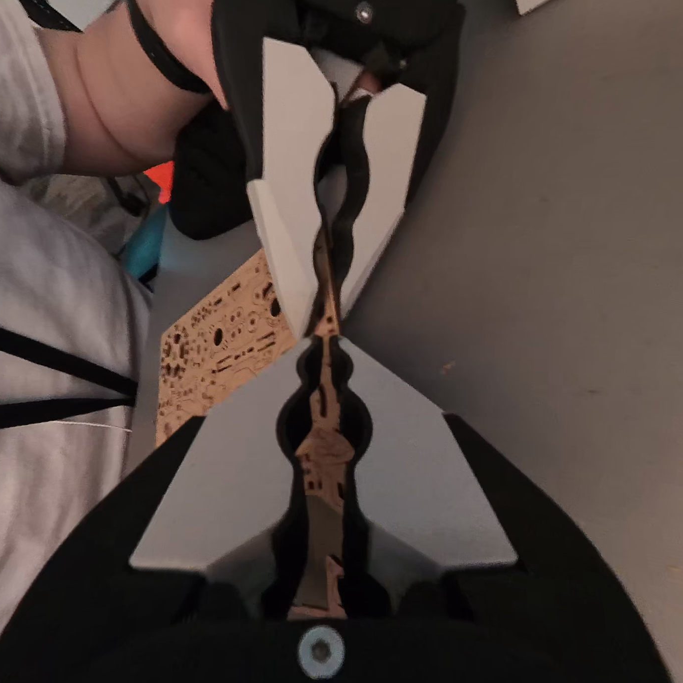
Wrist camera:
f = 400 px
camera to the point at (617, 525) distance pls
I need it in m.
Estimated at 0.12 meters.

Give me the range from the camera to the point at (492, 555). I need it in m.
0.06 meters, roughly.

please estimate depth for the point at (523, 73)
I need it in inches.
It's about 7 inches away.

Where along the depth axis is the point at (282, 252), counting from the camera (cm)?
Roughly 15 centimeters from the viewpoint.

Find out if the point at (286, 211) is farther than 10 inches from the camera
No.

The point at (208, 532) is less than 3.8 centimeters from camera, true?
No.

